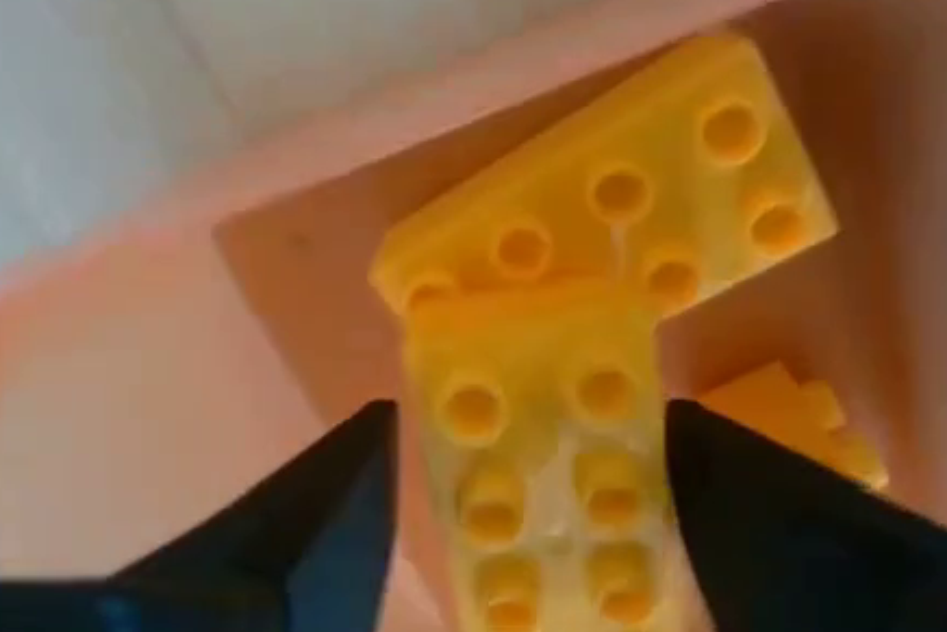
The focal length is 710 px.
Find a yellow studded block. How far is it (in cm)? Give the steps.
Location: (659, 194)
Edges: (442, 299), (788, 122)
Size in pixels = √((788 − 442)² + (299 − 122)²) = 389 px
Actual size ≈ 5.7 cm
Depth = focal length × actual size / size in pixels = 710 × 5.7 / 389 = 10.4 cm
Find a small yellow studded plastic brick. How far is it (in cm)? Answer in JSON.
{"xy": [793, 413], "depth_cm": 13.8}
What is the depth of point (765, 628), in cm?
7.6
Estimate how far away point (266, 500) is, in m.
0.074
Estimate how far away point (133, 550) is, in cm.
19.4
